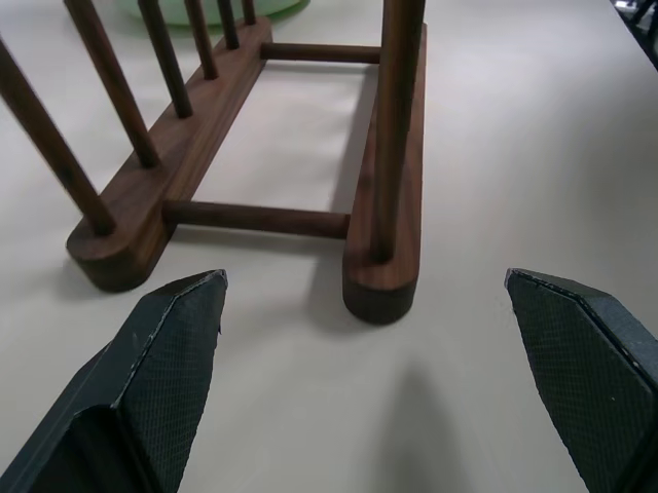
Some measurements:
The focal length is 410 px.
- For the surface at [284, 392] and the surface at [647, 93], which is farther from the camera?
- The surface at [647, 93]
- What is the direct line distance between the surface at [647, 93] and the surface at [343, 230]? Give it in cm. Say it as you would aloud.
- Twenty-one centimetres
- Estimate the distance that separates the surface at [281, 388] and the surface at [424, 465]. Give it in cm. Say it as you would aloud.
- Four centimetres
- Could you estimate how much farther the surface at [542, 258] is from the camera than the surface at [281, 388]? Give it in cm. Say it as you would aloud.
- Three centimetres
